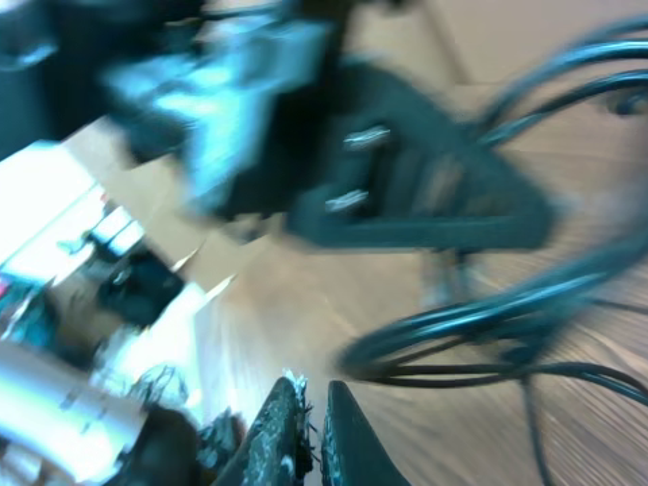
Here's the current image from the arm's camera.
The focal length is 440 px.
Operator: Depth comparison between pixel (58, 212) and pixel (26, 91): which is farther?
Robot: Pixel (58, 212).
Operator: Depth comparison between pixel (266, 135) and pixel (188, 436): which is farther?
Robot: Pixel (188, 436).
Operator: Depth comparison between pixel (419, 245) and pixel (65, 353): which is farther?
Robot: Pixel (65, 353).
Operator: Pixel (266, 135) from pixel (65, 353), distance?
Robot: 3994 mm.
